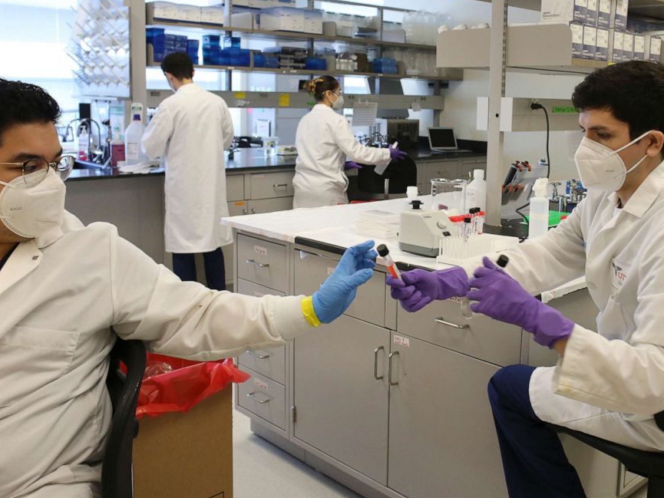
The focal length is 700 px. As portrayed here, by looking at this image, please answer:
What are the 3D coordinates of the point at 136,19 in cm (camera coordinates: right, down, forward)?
(-128, -150, 457)

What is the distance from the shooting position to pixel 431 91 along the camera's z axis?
22.7 ft

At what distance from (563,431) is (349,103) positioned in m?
4.68

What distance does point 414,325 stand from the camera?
6.98 feet

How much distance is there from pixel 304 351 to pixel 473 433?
72 cm

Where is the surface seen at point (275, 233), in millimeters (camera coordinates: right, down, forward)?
(-200, -55, 2497)

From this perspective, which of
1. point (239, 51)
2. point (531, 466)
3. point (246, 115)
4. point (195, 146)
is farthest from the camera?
point (246, 115)

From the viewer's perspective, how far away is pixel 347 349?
2.35 m

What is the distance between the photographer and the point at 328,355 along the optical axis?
242 cm

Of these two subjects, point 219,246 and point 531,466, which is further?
point 219,246

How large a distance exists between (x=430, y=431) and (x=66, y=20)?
15.3 feet

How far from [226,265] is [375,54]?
110 inches

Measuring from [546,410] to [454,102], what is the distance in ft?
18.1

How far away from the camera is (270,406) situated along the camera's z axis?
106 inches

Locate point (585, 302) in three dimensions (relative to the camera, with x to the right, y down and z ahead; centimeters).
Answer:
(75, 16, 208)

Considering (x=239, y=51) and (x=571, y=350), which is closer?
(x=571, y=350)

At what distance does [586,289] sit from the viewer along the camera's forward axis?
206cm

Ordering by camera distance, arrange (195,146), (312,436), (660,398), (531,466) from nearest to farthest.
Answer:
(660,398), (531,466), (312,436), (195,146)

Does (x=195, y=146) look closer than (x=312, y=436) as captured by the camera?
No

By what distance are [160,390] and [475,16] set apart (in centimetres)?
571

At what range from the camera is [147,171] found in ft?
14.0

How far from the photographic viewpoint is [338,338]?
7.78 ft

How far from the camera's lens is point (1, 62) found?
5200 millimetres
